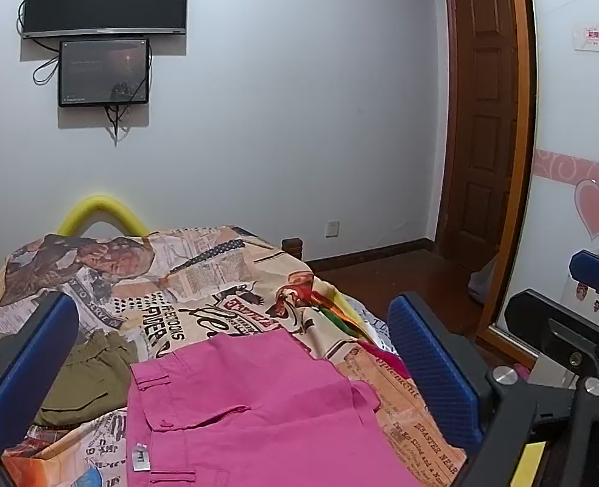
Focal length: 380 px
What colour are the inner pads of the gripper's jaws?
Blue
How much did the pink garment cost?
Can't tell from the photo.
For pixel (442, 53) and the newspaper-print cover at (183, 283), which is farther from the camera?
pixel (442, 53)
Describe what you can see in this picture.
A gripper reaches towards a bed with a printed cover, where pink and olive green garments lie, in a room with screens on a pale wall and a brown wooden door.
